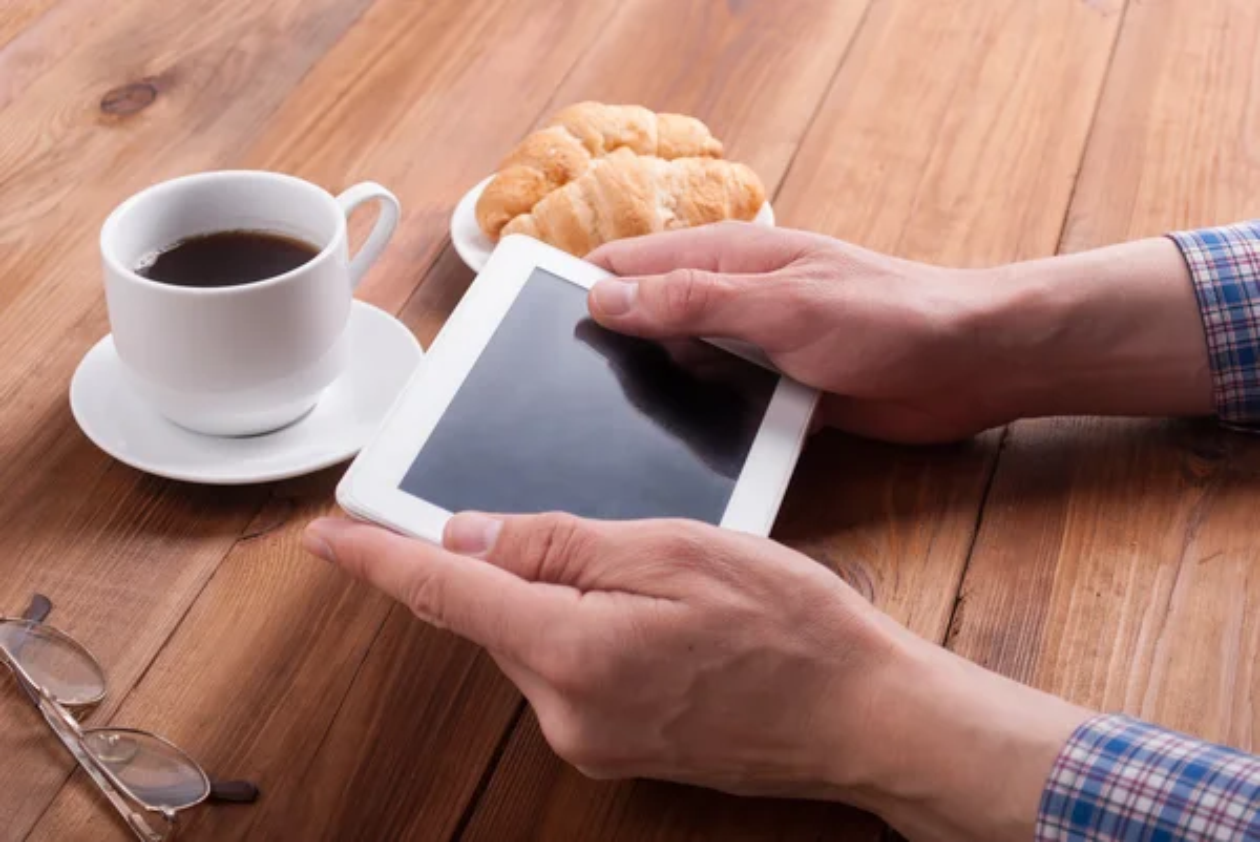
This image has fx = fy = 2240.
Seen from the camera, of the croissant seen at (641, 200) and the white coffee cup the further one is the croissant.
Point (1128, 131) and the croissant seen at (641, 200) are 281 mm apart.
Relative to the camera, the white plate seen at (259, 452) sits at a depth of 904 mm.
